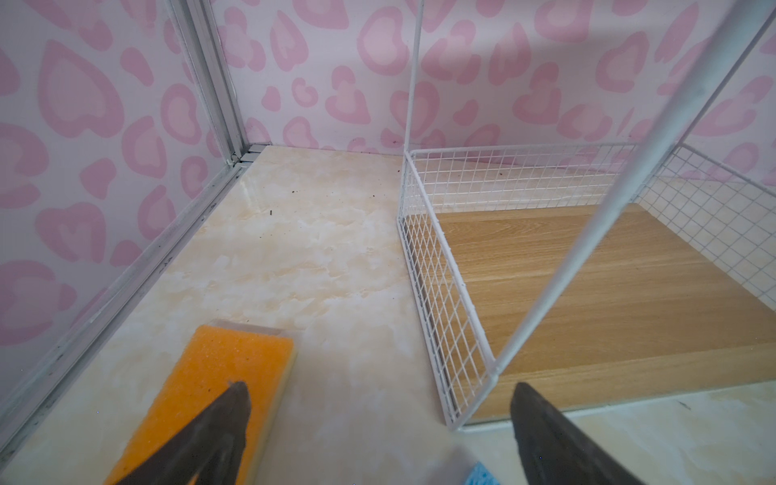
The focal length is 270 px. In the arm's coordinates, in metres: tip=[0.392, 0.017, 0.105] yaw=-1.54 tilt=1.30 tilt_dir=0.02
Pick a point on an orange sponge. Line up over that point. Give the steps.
Orange sponge: pixel (226, 369)
Where the gripper would land: (370, 466)
Offset right in the image ≈ -0.095 m
Offset up in the image ≈ 0.046 m
Image right, in the arm's axes = (cos(yaw), sin(yaw)) = (cos(-1.54), sin(-1.54)) = (0.031, -1.000)
Image up, in the arm's axes = (-sin(yaw), cos(yaw)) = (1.000, 0.031)
Move = offset right * image right + offset up * image up = -0.095 * (0.031, -1.000) + 0.046 * (1.000, 0.031) = (0.043, 0.096) m
New position = tip + move = (0.392, 0.017) + (0.043, 0.096) = (0.435, 0.113) m
Length of the move = sqrt(0.043^2 + 0.096^2) = 0.105 m
Lined up before moving (within 0.02 m)? 0.105 >= 0.02, so no
